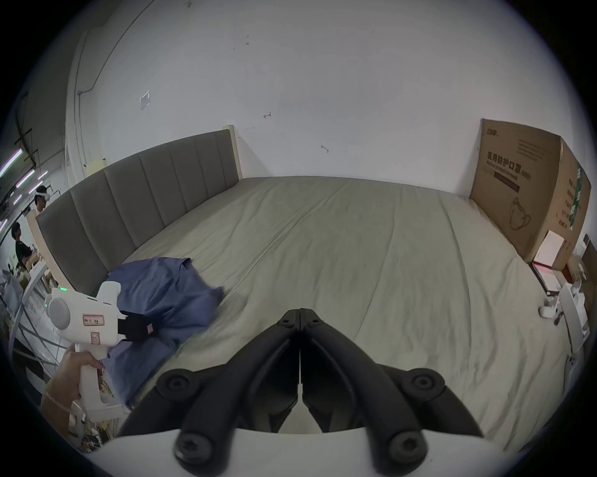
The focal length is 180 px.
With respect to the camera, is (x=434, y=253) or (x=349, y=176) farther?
(x=349, y=176)

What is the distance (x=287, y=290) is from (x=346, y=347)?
27.6 cm

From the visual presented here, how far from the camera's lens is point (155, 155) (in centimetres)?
52.3

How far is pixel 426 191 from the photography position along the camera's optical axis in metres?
0.74

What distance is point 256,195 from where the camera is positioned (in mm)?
792

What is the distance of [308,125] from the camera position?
33.05 inches

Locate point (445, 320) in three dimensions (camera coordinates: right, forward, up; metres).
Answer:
(0.267, 0.225, -0.150)

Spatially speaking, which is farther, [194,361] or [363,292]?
[363,292]

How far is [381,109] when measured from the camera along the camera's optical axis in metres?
0.67

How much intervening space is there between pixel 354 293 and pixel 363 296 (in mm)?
18

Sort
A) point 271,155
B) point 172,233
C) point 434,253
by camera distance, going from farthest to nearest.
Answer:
point 271,155 > point 172,233 > point 434,253

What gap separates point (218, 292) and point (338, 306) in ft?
0.78

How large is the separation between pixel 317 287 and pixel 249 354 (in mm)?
282

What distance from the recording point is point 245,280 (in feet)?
1.19

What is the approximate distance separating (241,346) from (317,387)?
0.22 meters

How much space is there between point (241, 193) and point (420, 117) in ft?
3.32

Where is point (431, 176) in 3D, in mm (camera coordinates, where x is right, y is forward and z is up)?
(737, 763, 345)

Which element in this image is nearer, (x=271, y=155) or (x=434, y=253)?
(x=434, y=253)

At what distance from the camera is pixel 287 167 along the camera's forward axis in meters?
1.02

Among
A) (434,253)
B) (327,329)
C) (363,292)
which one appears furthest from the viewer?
(434,253)

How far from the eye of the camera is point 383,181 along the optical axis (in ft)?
2.81

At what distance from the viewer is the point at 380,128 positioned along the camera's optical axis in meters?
0.73

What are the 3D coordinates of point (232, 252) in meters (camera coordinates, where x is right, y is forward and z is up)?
(-0.176, 0.447, -0.036)
